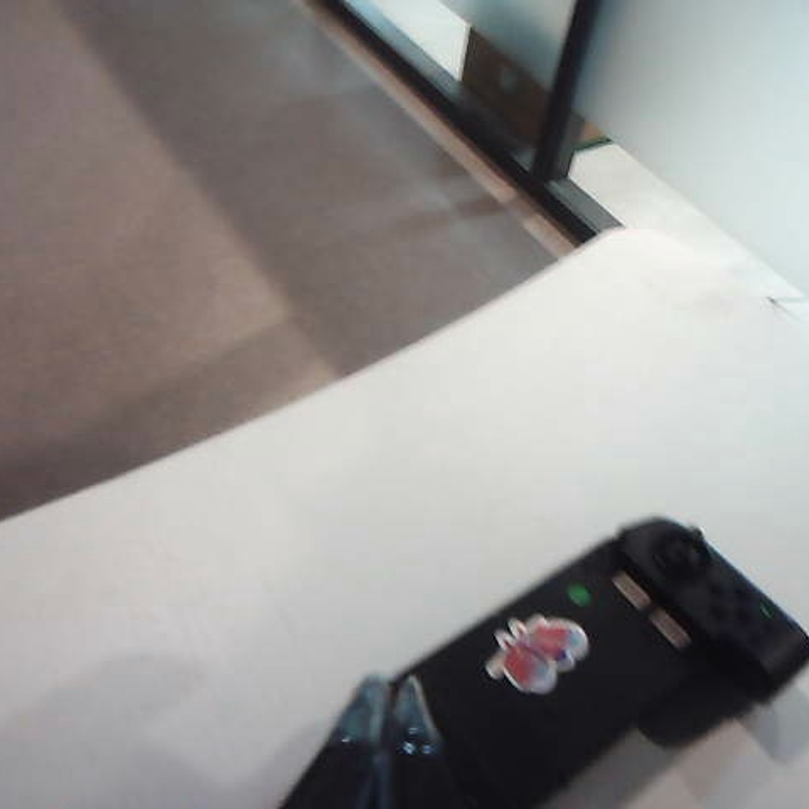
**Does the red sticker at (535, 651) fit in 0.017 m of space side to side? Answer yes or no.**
No

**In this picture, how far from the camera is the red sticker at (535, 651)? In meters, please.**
0.353 m

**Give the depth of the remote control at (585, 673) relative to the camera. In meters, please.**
0.349 m

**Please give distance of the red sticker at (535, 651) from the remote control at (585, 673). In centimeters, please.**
2.5 cm

